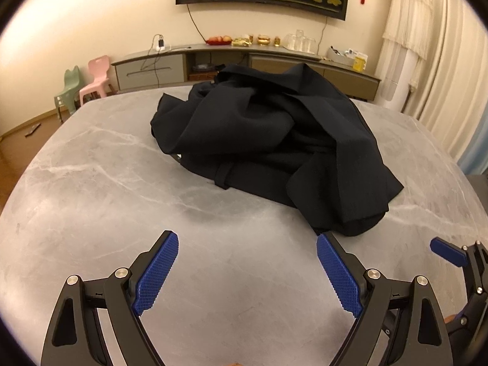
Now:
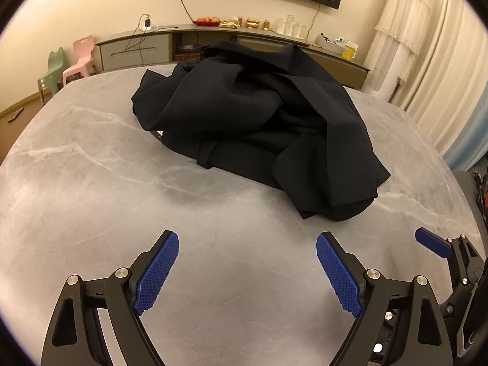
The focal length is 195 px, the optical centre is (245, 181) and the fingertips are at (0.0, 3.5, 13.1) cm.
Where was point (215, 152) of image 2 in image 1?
[231, 173]
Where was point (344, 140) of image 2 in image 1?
[354, 157]
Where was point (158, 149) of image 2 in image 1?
[177, 170]
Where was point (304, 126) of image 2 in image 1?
[316, 145]
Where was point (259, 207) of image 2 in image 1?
[274, 225]
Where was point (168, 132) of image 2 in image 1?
[186, 155]
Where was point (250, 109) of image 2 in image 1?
[264, 132]
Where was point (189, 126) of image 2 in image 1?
[207, 150]
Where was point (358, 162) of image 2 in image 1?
[368, 178]
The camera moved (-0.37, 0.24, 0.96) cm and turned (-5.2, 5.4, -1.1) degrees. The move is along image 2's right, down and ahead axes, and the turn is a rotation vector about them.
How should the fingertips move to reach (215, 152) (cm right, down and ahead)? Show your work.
Same point in image 1: (231, 173)
Lens distortion: small
With the camera's turn undone = (231, 173) rotated by (5.2, -5.4, 1.1) degrees = (212, 154)
Shift in x = 212 - 215 = -3 px, too small to triangulate
Estimated depth ~ 23.3 cm
Right of the camera ~ -3.7 cm
Down from the camera ~ -3.6 cm
From the fingertips = (right, down, depth) - fingertips = (-3.7, -3.6, 23.3) - (0.0, 3.5, 13.1) = (-3.7, -7.1, 10.2) cm
Would the fingertips close on that exact spot? no
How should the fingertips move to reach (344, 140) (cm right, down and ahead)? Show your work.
Same point in image 1: (354, 157)
Lens distortion: too large to triangulate
Estimated depth ~ 17.0 cm
Right of the camera ~ 9.7 cm
Down from the camera ~ -4.0 cm
From the fingertips = (right, down, depth) - fingertips = (9.7, -4.0, 17.0) - (0.0, 3.5, 13.1) = (9.7, -7.5, 3.9) cm
Would the fingertips close on that exact spot? no
